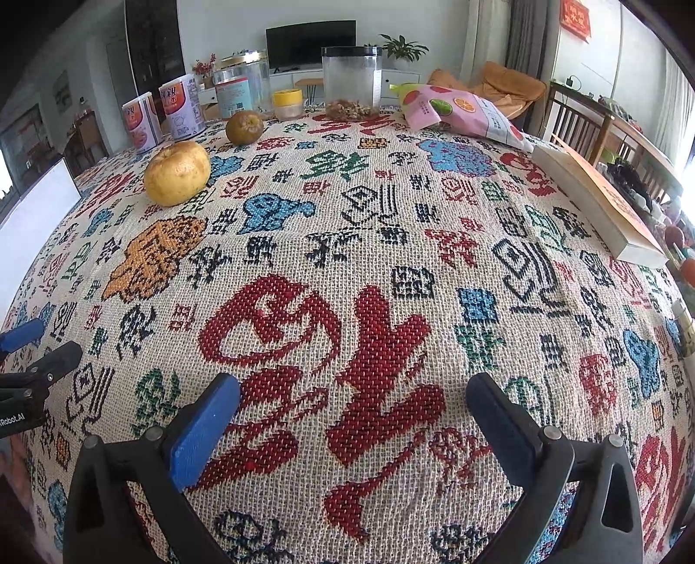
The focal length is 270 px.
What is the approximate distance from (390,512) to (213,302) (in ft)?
0.451

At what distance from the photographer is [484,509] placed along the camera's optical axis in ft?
0.244

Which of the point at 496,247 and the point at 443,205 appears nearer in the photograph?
the point at 496,247

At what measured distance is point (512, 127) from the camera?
28.0 centimetres

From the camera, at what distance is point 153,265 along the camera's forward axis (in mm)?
156

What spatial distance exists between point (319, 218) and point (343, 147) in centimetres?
13.1

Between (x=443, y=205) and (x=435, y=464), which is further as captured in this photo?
(x=443, y=205)

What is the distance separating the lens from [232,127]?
0.831 feet

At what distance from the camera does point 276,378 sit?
0.113 m

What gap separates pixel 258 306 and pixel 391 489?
110 millimetres

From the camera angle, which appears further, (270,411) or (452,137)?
(452,137)

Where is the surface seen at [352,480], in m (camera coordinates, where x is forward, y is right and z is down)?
(0.088, 0.001, 0.072)

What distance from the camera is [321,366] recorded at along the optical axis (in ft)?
0.382

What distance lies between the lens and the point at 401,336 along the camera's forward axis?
0.410 ft

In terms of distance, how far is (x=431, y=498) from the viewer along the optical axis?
8.1 cm

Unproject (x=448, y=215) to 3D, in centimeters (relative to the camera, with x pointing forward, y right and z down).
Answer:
(18.2, 7.1, -6.1)

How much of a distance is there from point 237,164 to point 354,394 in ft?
0.858

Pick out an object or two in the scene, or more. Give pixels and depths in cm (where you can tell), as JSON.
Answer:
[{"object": "snack bag", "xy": [461, 111], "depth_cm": 26.4}, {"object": "clear canister", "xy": [352, 83]}, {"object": "small yellow-lidded pot", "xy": [288, 104], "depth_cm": 31.4}, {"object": "brownish fruit", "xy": [244, 127], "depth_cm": 25.4}, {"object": "yellow fruit", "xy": [177, 172], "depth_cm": 17.3}, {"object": "book", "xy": [604, 206]}]
